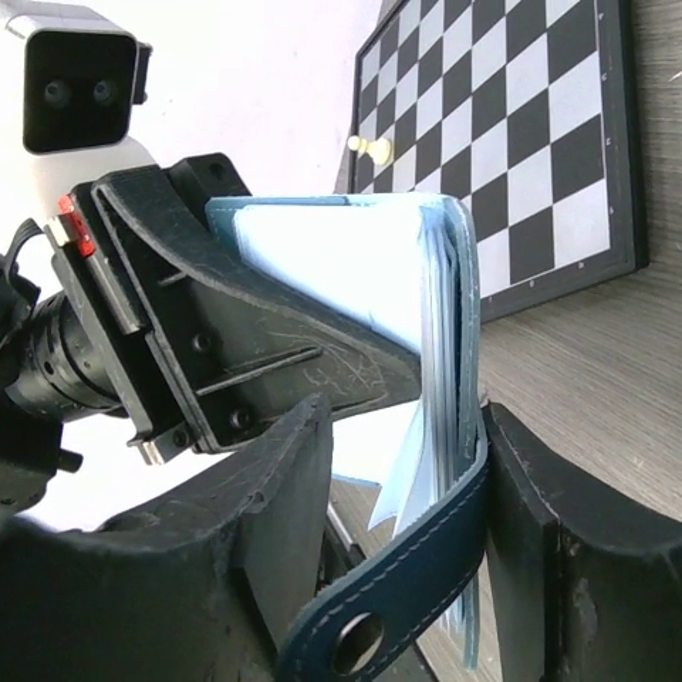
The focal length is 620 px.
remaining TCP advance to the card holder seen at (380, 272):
5.0 centimetres
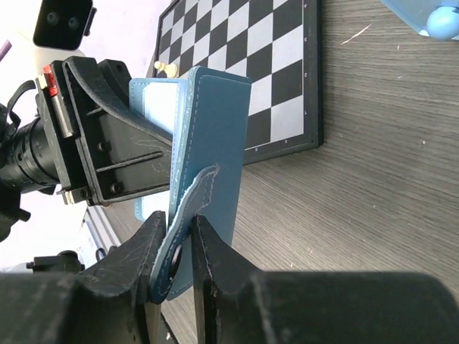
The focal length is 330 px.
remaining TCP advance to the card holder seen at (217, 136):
2.0 centimetres
